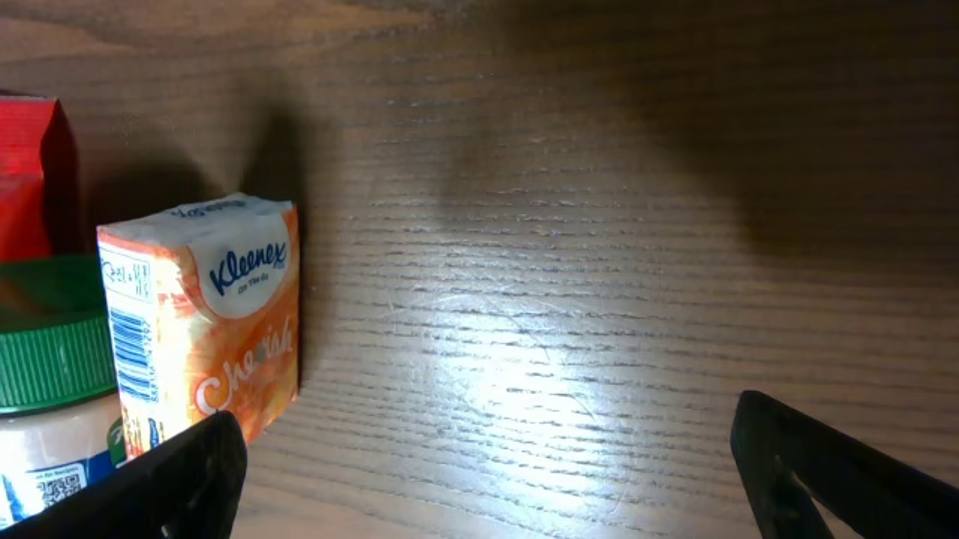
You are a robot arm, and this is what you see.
- Please say whether the green-lidded jar @ (62, 427) lies to the right of the robot's hand.
- No.
- Tell me whether the jaws would still fall short of the green-lidded jar @ (62, 427) once pushed 2 inches along their axis.
- No.
